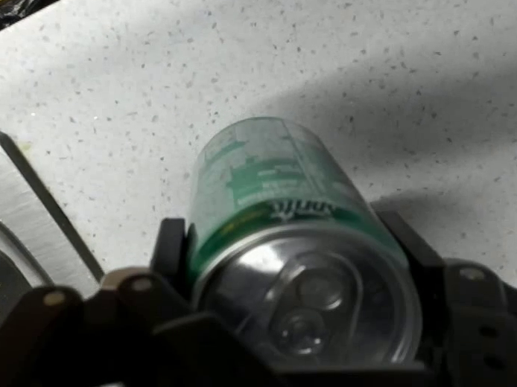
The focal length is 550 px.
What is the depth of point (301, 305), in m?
0.13
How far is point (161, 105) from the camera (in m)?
0.28
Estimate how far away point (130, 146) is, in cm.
29.3
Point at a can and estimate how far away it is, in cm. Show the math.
Location: (297, 264)
Endpoints: (189, 248), (391, 236)
Span in pixels = √((391 − 189)² + (248 − 236)²) = 202 px
Physical span ≈ 4.8 cm
Distance from the camera = focal length × physical span / span in pixels = 550 × 4.8 / 202 = 13.1 cm
